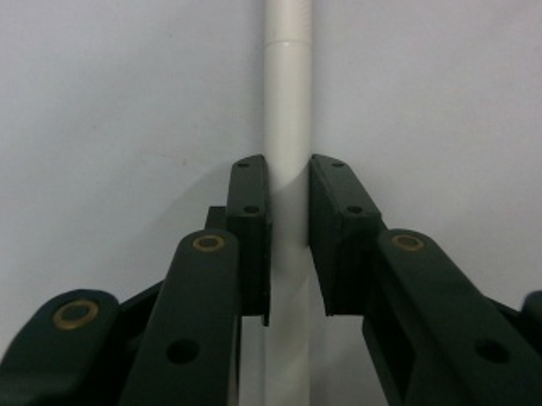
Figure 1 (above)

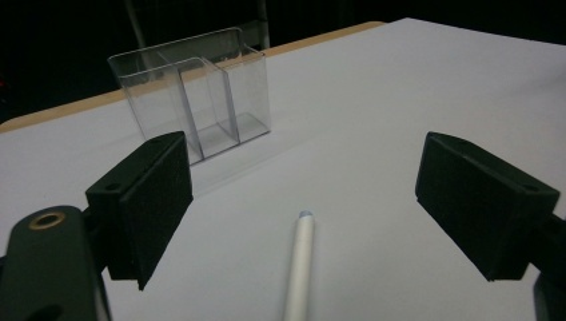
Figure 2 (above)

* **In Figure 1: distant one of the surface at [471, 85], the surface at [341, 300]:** the surface at [471, 85]
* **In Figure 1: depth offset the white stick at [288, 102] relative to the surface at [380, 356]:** 2.1 centimeters
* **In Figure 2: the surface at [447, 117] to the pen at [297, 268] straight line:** 26.2 centimeters
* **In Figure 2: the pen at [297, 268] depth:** 19.0 centimeters
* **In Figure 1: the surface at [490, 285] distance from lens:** 11.3 centimeters
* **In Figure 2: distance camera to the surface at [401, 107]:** 36.1 centimeters
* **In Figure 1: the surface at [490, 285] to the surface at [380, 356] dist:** 6.0 centimeters
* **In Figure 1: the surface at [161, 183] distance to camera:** 11.5 centimeters
